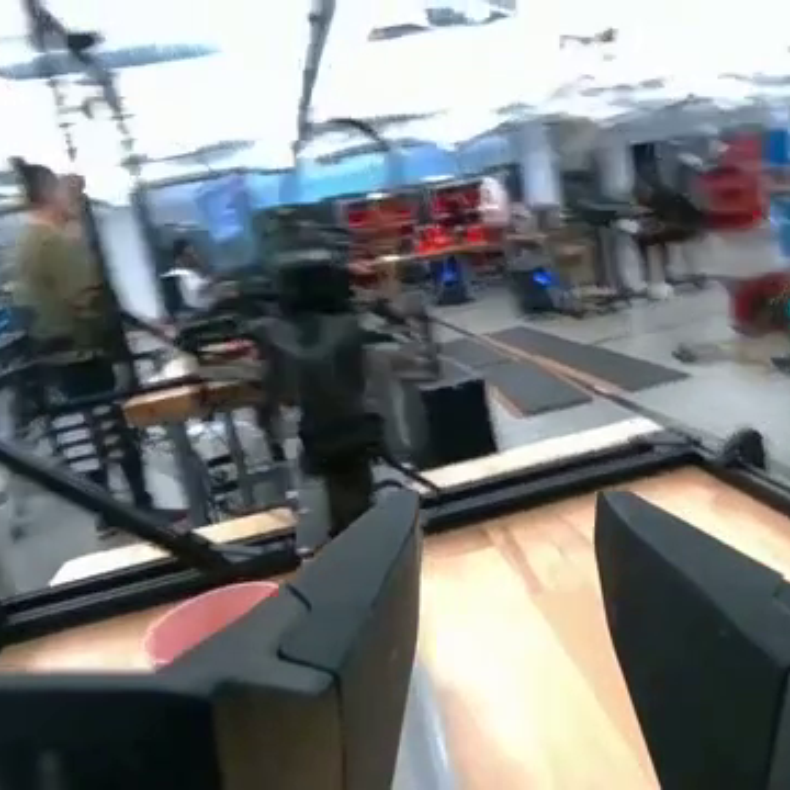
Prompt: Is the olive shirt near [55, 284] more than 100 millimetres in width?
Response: Yes.

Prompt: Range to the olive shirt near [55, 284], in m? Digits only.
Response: 2.052

